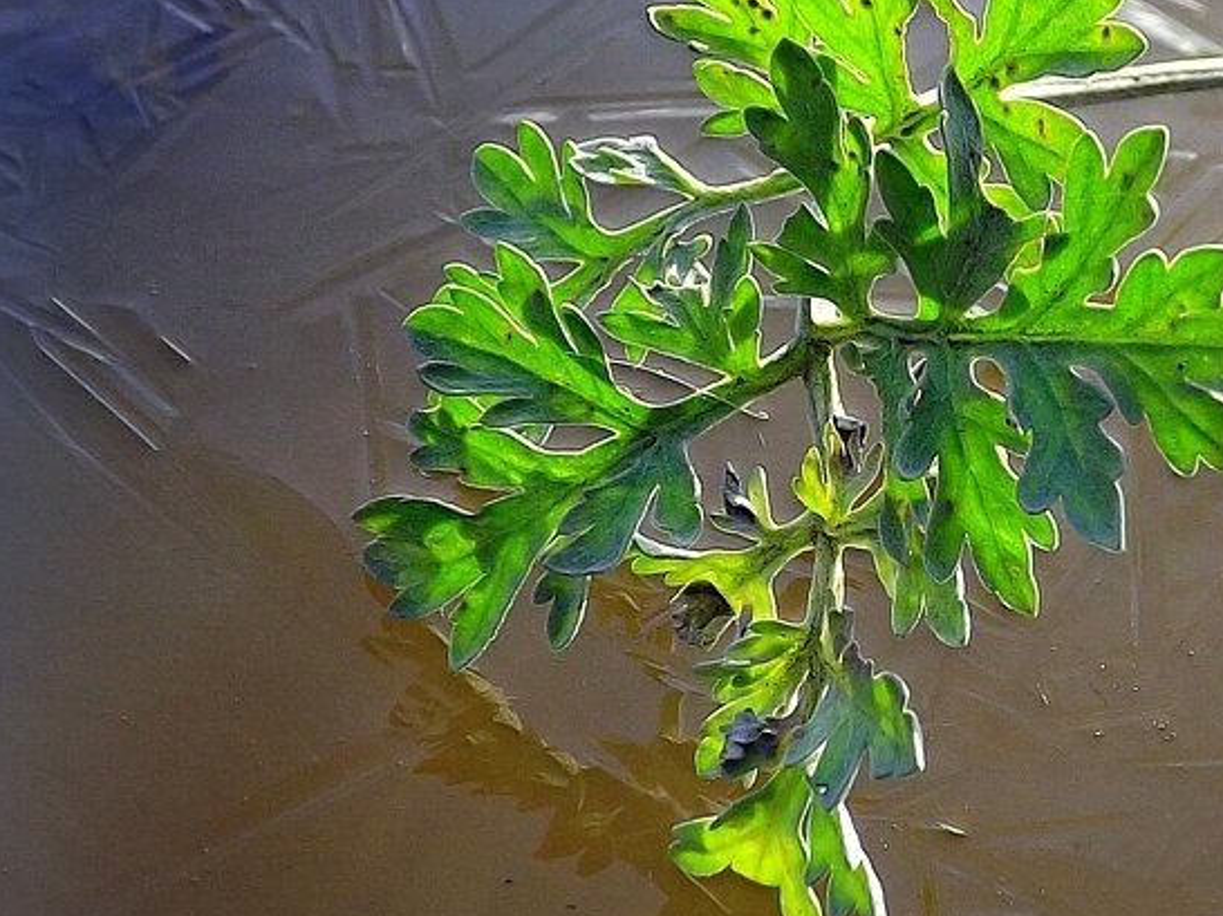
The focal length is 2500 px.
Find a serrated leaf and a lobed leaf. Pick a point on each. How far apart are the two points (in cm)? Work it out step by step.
Serrated leaf: pixel (1170, 350), depth ≈ 31.3 cm
Lobed leaf: pixel (856, 728), depth ≈ 33.5 cm
Gap in the image plane ≈ 6.4 cm
Depth gap = 33.5 - 31.3 = 2.2 cm
Straight-line distance = √(gap in the image plane² + depth gap²) = √(6.4² + 2.2²) = 6.8 cm
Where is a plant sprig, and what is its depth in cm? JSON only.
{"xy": [867, 296], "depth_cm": 33.2}
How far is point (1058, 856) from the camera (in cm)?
38.9
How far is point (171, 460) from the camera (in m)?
0.409
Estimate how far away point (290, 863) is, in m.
0.391
